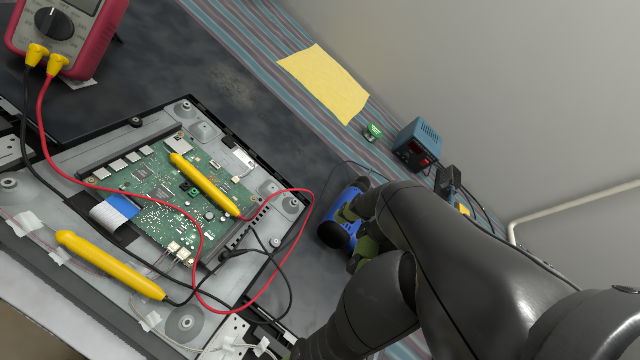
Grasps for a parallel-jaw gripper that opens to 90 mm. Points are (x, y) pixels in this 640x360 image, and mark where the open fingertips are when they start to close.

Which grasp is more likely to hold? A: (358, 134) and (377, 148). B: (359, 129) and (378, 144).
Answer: B

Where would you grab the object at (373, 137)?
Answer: [[361, 126], [378, 144]]

